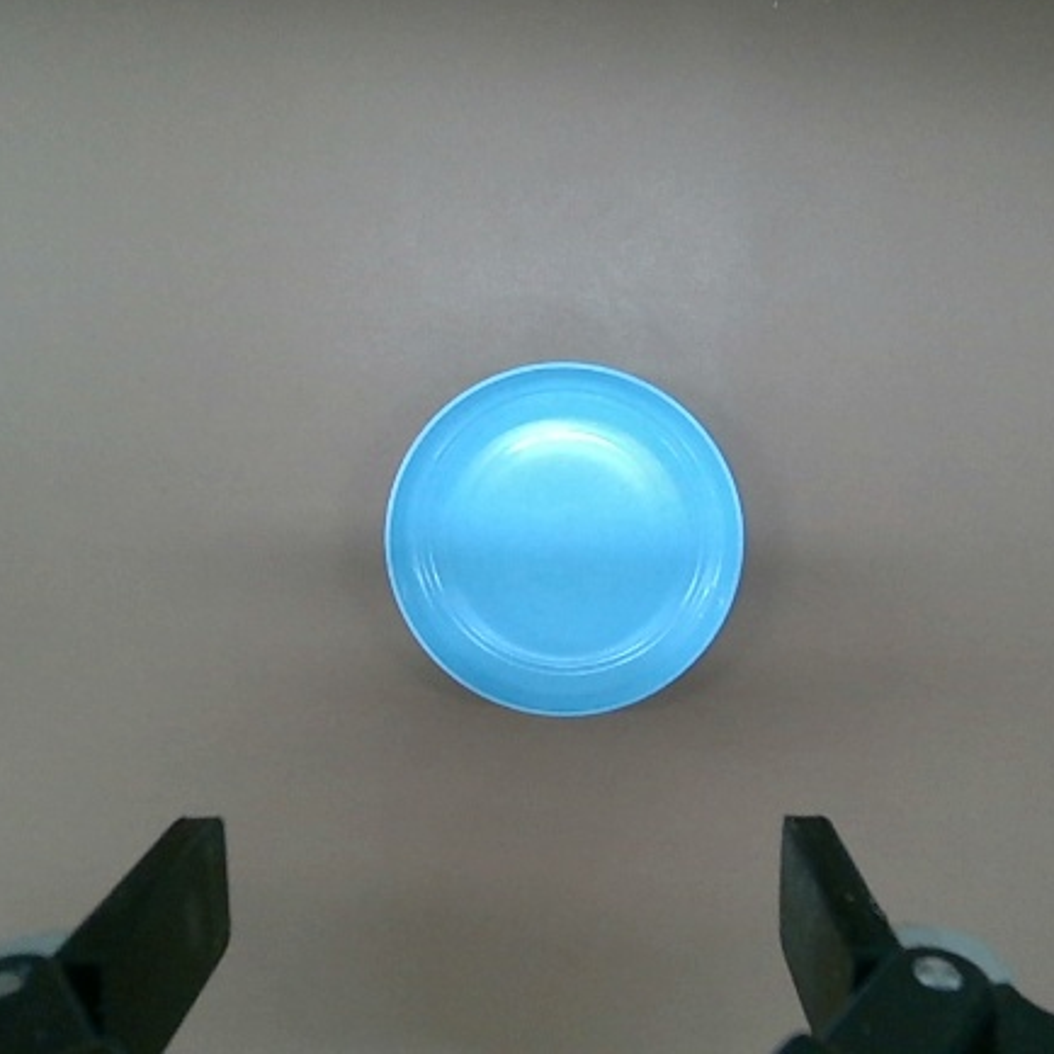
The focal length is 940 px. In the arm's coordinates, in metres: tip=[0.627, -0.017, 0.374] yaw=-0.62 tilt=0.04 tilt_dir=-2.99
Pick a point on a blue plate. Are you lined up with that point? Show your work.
Blue plate: pixel (567, 513)
Spot straight below the gripper: (569, 513)
Offset right in the picture ≈ -0.002 m
Offset up in the picture ≈ 0.000 m
Picture right, in the arm's axes = (cos(yaw), sin(yaw)) = (cos(-0.62), sin(-0.62)) = (0.814, -0.581)
Picture up, in the arm's axes = (-sin(yaw), cos(yaw)) = (0.581, 0.814)
Move = offset right * picture right + offset up * picture up = -0.002 * (0.814, -0.581) + 0.000 * (0.581, 0.814) = (-0.002, 0.001) m
Target = tip + move = (0.627, -0.017) + (-0.002, 0.001) = (0.625, -0.016) m
Distance to move = sqrt((-0.002)^2 + 0.001^2) = 0.002 m
Lined up (within 0.02 m)? 0.002 < 0.02, so yes
